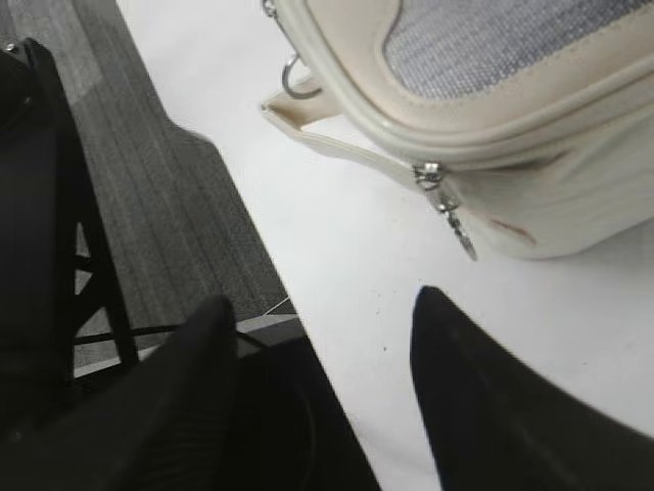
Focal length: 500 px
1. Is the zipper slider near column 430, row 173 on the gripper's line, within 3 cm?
no
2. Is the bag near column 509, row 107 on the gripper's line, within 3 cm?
no
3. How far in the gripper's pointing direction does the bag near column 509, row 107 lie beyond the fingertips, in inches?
0.7 in
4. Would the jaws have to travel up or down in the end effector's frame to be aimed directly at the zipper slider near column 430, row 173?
up
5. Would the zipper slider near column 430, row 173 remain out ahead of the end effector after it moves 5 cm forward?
no
